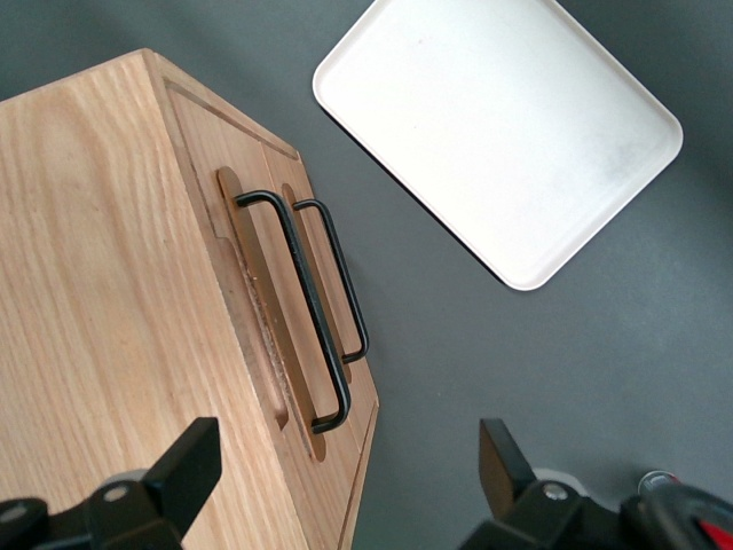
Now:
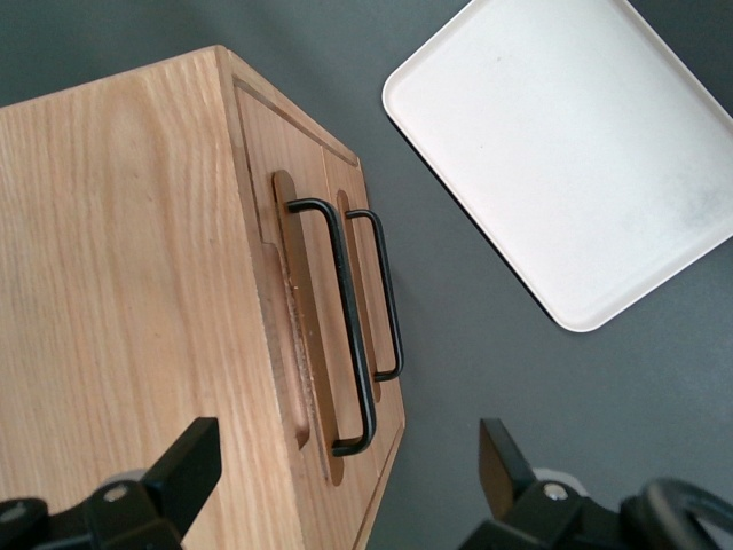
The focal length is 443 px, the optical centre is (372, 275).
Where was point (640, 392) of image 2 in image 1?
[588, 337]
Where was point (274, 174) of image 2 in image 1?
[218, 171]
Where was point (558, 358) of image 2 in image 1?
[512, 317]
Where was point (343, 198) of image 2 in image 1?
[288, 191]
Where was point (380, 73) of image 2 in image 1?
[308, 66]
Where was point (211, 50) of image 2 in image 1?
[138, 54]
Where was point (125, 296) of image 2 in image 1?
[84, 308]
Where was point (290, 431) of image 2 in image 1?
[269, 413]
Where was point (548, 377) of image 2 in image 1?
[505, 336]
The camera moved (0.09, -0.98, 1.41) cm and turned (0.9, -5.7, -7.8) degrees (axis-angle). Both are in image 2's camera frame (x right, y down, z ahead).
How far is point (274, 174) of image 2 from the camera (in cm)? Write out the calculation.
In image 1: (218, 171)
Lens distortion: small
With the camera's turn undone = (218, 171) rotated by (-0.9, 5.7, 7.8) degrees = (281, 165)
Disparity in y = 165 - 174 = -9 px, too small to triangulate
Estimated depth: about 28.0 cm
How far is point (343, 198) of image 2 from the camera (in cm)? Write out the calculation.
In image 1: (288, 191)
Lens distortion: small
With the camera's turn undone = (288, 191) rotated by (-0.9, 5.7, 7.8) degrees = (344, 192)
Disparity in y = 192 - 198 = -6 px, too small to triangulate
Estimated depth: about 42.4 cm
